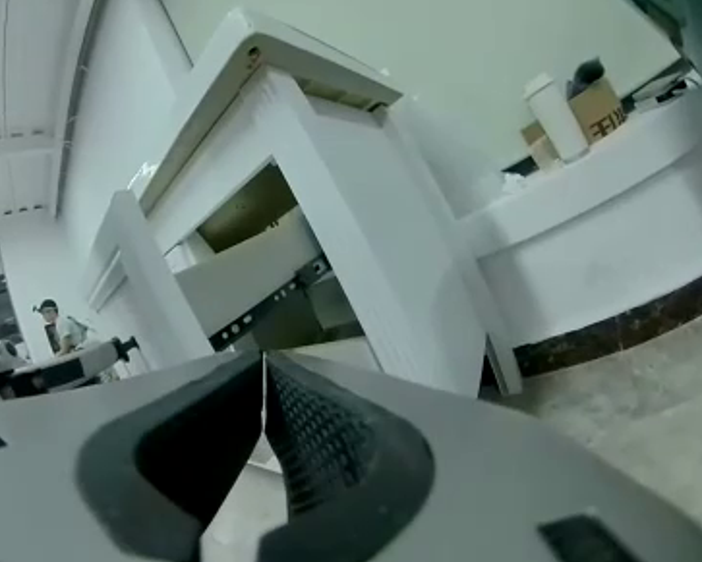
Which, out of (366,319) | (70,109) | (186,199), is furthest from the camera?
(70,109)

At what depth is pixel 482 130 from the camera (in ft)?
2.394

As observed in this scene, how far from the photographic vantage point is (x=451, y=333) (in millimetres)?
471

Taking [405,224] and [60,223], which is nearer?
[405,224]

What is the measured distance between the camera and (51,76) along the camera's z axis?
122.1 centimetres

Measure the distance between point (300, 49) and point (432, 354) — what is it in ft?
1.258

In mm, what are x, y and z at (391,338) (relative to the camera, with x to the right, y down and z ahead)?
(42, 60, 317)

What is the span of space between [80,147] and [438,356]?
3.232 m

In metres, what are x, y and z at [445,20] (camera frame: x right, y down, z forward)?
(0.312, -0.686, 0.622)

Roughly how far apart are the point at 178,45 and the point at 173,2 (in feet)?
1.014

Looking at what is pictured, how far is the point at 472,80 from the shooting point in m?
0.679

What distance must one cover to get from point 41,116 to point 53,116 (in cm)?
12.5

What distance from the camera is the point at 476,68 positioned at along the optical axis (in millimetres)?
660

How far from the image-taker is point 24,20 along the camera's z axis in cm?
65.0

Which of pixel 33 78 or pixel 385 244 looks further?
pixel 33 78

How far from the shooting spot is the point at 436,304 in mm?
450

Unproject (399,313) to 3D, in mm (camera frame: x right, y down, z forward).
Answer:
(48, 33, 305)

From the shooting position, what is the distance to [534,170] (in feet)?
2.338

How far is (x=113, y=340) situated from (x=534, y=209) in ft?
2.411

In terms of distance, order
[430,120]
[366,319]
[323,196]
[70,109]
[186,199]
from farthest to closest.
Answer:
[70,109]
[430,120]
[186,199]
[366,319]
[323,196]

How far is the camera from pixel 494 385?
73.3 centimetres

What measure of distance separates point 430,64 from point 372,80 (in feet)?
1.363

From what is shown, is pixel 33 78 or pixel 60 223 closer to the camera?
pixel 33 78
